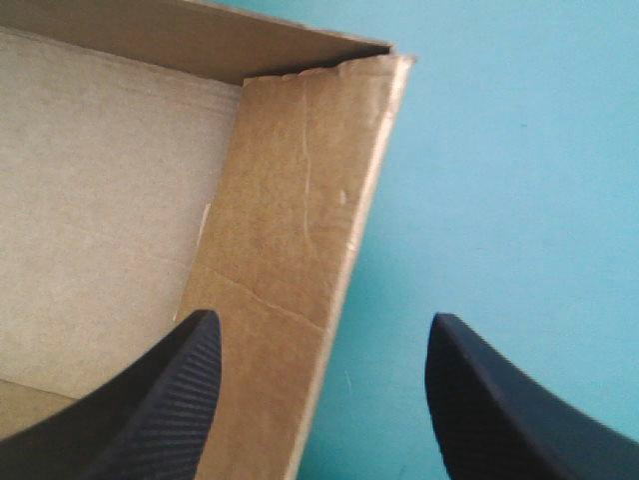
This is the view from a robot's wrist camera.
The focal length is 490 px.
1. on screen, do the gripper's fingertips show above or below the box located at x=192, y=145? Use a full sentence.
In the 2D image, the gripper's fingertips are below the box located at x=192, y=145.
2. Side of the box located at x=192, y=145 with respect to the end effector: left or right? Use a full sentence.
Relative to my fingers, the box located at x=192, y=145 is on my left.
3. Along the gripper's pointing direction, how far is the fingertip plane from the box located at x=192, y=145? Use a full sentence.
In the gripper's forward direction, the gap from the tips to the box located at x=192, y=145 measures 15.0 cm.
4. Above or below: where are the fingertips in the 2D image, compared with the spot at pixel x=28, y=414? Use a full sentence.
In the 2D image, the fingertips are above the spot at pixel x=28, y=414.
